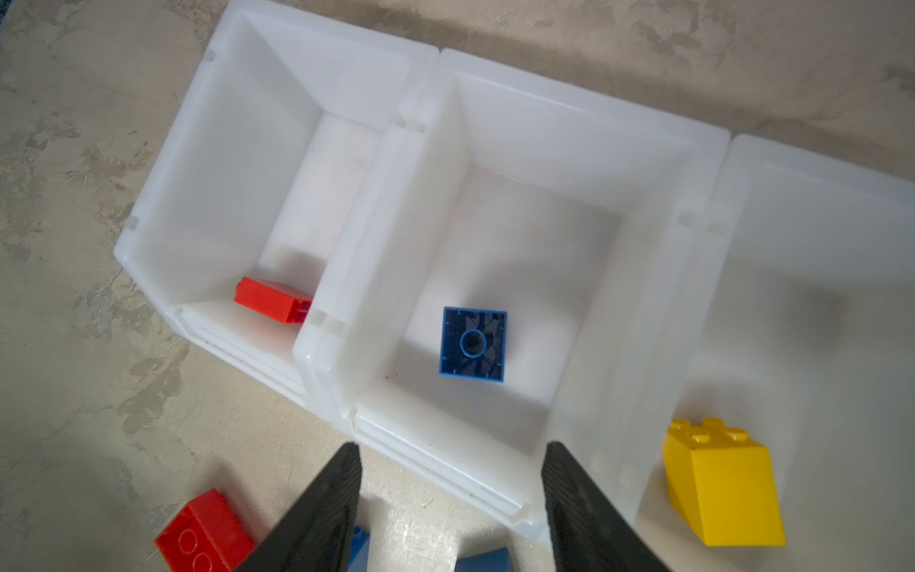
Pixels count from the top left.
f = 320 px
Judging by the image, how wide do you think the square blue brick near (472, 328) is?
Maybe 3.2 cm.
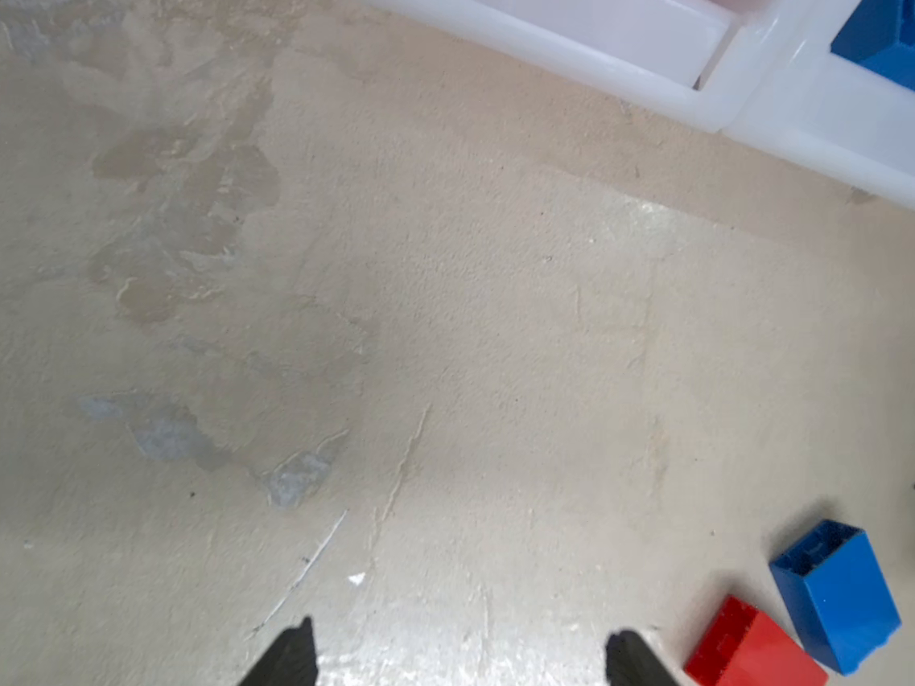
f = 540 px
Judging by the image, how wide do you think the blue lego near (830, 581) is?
Maybe 3.6 cm.
